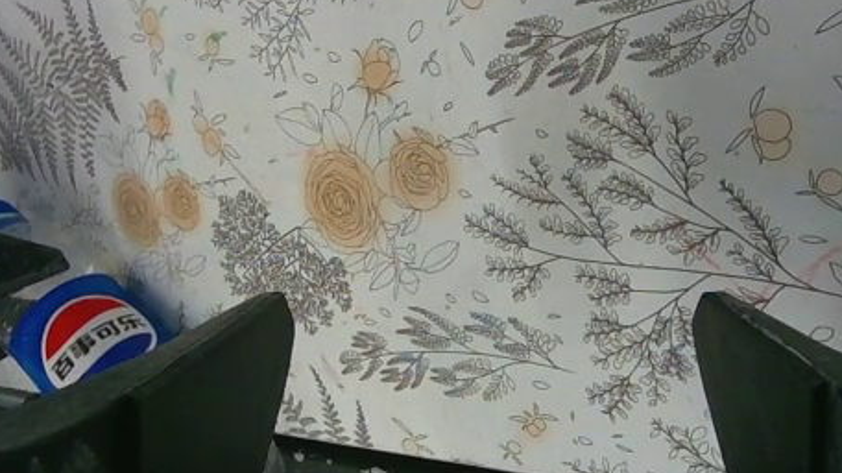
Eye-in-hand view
TCP lateral offset to the bottle @ 72,326 (metres; use signs: + is right) = -0.199
fingertips to the bottle @ 72,326 along approach axis (metres) = 0.100
